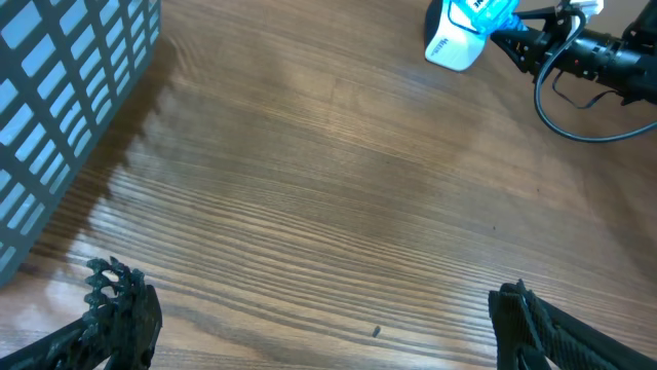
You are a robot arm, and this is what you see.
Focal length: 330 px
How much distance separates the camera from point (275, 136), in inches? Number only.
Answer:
16
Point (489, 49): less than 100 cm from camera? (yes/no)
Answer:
Yes
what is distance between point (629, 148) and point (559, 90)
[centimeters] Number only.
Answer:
19
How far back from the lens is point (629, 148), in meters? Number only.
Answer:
0.68
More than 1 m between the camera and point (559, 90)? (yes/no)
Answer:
No
